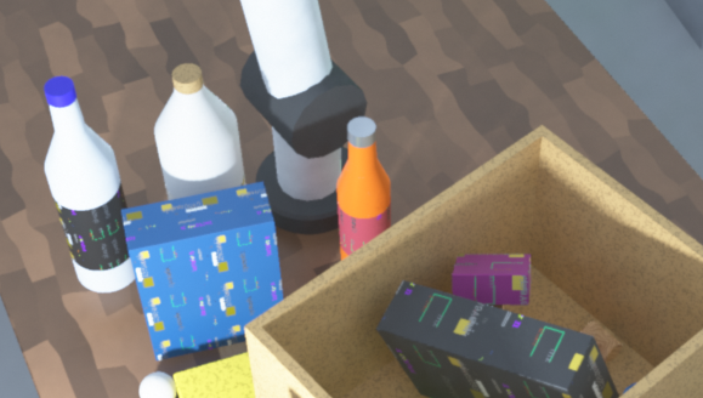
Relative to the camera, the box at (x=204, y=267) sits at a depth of 1.40 metres.
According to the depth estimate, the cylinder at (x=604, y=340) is 1.47 metres from the camera.
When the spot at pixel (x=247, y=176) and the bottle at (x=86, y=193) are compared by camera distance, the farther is the spot at pixel (x=247, y=176).
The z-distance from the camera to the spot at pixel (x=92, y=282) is 1.56 metres.
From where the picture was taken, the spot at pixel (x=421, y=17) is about 1.87 metres away.
